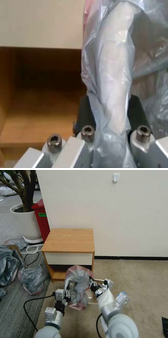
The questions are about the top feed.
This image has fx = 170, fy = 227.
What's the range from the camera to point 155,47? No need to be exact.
As far as I can tell, point 155,47 is 6 inches from the camera.
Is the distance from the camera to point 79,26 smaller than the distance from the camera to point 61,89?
Yes.
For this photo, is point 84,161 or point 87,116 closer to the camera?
Depth-wise, of point 84,161 and point 87,116, the nearer is point 84,161.
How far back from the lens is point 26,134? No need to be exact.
Point 26,134 is at a depth of 18 inches.
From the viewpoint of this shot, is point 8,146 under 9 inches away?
No.
